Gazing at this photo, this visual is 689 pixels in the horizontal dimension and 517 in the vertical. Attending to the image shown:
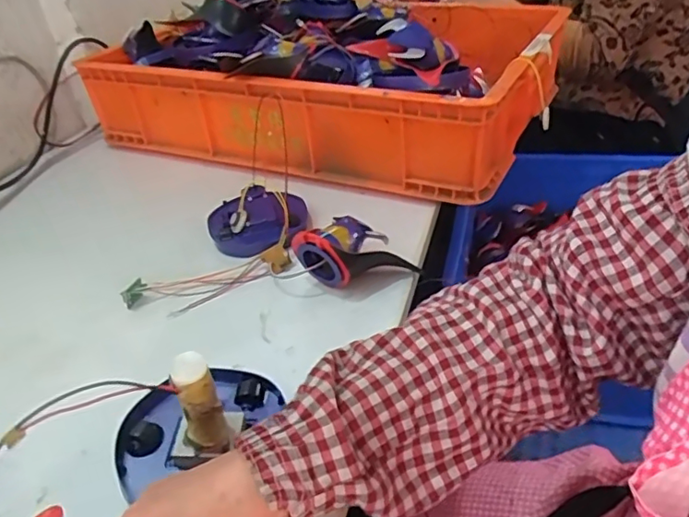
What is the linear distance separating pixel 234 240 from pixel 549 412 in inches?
14.23

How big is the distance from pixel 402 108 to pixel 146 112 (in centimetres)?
37.8

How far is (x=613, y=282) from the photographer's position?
31.1cm

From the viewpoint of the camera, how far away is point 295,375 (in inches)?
17.98

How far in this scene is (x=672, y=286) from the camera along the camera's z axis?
29.1cm

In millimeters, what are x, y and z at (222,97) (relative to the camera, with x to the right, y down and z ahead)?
(-146, -194, 693)

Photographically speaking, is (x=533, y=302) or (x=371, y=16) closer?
(x=533, y=302)

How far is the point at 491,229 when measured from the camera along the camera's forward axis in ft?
3.41

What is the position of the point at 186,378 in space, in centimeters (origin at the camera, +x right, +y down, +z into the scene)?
(-8.8, 6.7, 32.5)

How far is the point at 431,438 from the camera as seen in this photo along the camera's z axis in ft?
1.04

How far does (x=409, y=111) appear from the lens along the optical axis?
598 millimetres

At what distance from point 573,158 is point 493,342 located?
822mm

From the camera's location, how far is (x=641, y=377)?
33.1cm

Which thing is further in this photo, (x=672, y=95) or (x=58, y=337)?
(x=672, y=95)

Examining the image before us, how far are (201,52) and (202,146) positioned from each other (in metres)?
0.12

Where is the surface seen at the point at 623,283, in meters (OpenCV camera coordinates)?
(0.151, 0.013, 0.308)

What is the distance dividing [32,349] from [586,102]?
3.131 feet

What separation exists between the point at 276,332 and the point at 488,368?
22.7cm

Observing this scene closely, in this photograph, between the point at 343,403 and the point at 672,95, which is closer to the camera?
the point at 343,403

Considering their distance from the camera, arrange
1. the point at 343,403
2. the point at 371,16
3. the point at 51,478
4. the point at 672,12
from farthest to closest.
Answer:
the point at 672,12 > the point at 371,16 > the point at 51,478 > the point at 343,403

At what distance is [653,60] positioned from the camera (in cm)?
98.2

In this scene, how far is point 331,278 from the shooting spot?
0.53 m

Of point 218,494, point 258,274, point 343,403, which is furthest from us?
point 258,274
